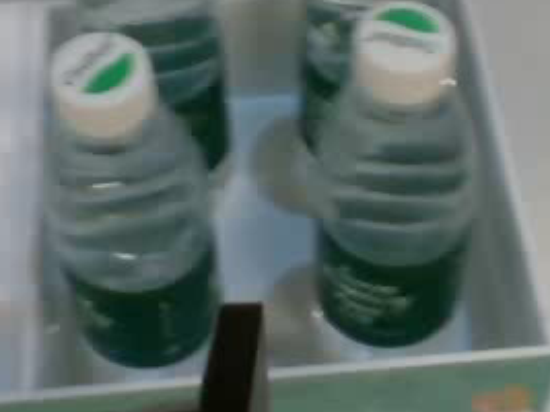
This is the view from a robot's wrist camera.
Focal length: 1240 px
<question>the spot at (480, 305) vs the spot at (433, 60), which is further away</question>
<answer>the spot at (480, 305)</answer>
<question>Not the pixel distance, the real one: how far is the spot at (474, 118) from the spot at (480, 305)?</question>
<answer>8 centimeters</answer>
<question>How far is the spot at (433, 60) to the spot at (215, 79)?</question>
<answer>14 centimeters</answer>
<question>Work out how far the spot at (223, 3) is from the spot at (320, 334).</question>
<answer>15 centimeters</answer>
